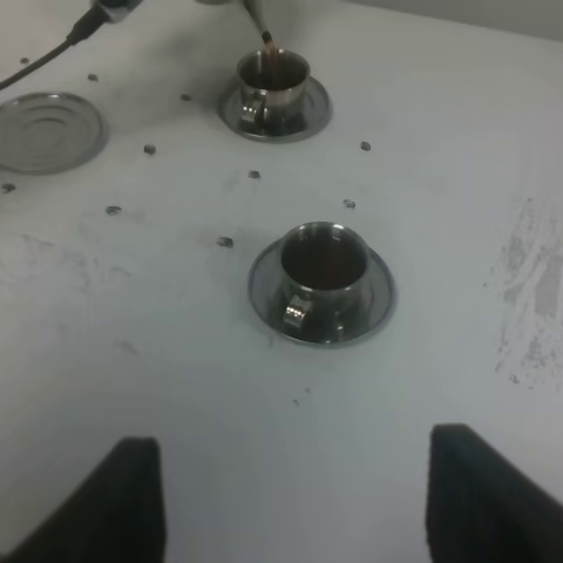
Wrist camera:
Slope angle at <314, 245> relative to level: 14 deg
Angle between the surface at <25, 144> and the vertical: 90 deg
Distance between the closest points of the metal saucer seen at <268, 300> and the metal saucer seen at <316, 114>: 124 mm
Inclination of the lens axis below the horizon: 49 deg
